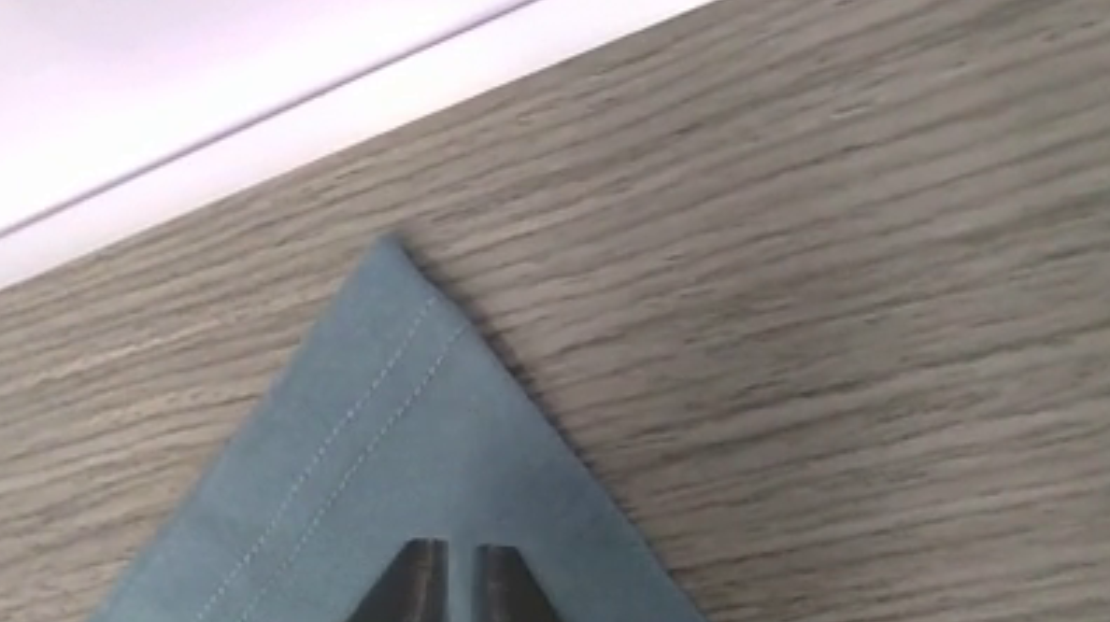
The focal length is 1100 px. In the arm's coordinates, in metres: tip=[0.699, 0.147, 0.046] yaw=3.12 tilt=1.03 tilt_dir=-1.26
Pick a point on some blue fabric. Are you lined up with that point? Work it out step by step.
Blue fabric: pixel (393, 435)
Where the gripper would land if lowered vertically: (509, 561)
Error right in the picture ≈ -0.019 m
Error up in the picture ≈ 0.020 m
Picture right, in the arm's axes = (cos(yaw), sin(yaw)) = (cos(3.12), sin(3.12)) = (-1.000, 0.022)
Picture up, in the arm's axes = (-sin(yaw), cos(yaw)) = (-0.022, -1.000)
Move = error right · picture right + error up · picture up = -0.019 · (-1.000, 0.022) + 0.020 · (-0.022, -1.000) = (0.019, -0.020) m
Target = tip + move = (0.699, 0.147) + (0.019, -0.020) = (0.718, 0.127) m
Distance to move = √(0.019² + (-0.020)²) = 0.028 m
Lined up (within 0.02 m)? 0.028 ≥ 0.02, so no
